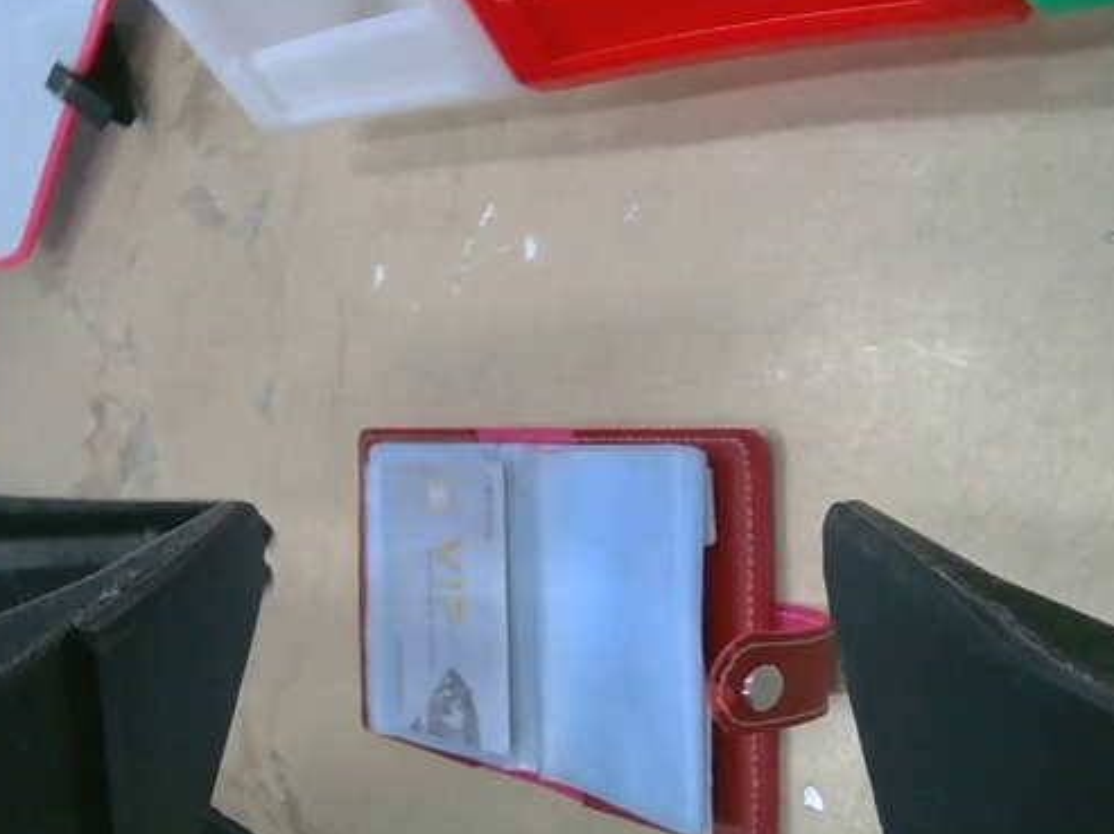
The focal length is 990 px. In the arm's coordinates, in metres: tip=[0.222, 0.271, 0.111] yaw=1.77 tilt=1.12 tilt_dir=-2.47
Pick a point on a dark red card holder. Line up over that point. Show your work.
Dark red card holder: at (769, 638)
Spot straight below the gripper: (849, 500)
Error right in the image ≈ -0.005 m
Error up in the image ≈ -0.028 m
Image right, in the arm's axes = (cos(yaw), sin(yaw)) = (cos(1.77), sin(1.77)) = (-0.198, 0.980)
Image up, in the arm's axes = (-sin(yaw), cos(yaw)) = (-0.980, -0.198)
Move = error right × image right + error up × image up = -0.005 × (-0.198, 0.980) + (-0.028) × (-0.980, -0.198) = (0.028, 0.001) m
New position = tip + move = (0.222, 0.271) + (0.028, 0.001) = (0.250, 0.272) m
Length of the move = √(0.028² + 0.001²) = 0.028 m
Lined up already (within 0.02 m)? 0.028 ≥ 0.02, so no
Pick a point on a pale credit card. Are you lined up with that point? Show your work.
Pale credit card: at (444, 496)
Spot straight below the gripper: (849, 500)
Error right in the image ≈ -0.128 m
Error up in the image ≈ -0.002 m
Image right, in the arm's axes = (cos(yaw), sin(yaw)) = (cos(1.77), sin(1.77)) = (-0.198, 0.980)
Image up, in the arm's axes = (-sin(yaw), cos(yaw)) = (-0.980, -0.198)
Move = error right × image right + error up × image up = -0.128 × (-0.198, 0.980) + (-0.002) × (-0.980, -0.198) = (0.027, -0.125) m
New position = tip + move = (0.222, 0.271) + (0.027, -0.125) = (0.249, 0.146) m
Length of the move = √(0.027² + (-0.125)²) = 0.128 m
Lined up (within 0.02 m)? 0.128 ≥ 0.02, so no
